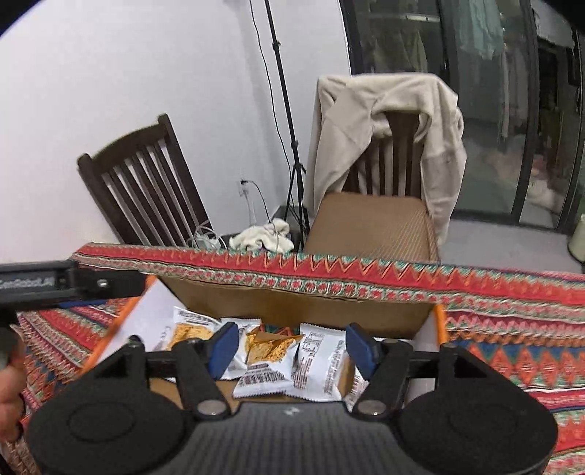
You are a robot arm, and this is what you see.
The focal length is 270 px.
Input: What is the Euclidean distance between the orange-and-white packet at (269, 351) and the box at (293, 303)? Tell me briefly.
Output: Roughly 5.3 cm.
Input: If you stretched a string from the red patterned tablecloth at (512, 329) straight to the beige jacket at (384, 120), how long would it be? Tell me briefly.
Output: 77.4 cm
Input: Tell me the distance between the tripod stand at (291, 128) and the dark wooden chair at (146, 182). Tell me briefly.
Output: Just about 85.0 cm.
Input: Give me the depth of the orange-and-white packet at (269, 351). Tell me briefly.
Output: Estimated at 24.8 cm.
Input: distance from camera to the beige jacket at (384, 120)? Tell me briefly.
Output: Roughly 77.6 cm from the viewpoint.
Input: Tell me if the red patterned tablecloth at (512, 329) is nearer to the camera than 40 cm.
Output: Yes.
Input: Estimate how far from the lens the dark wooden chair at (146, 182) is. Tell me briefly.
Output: Estimated at 78.2 cm.
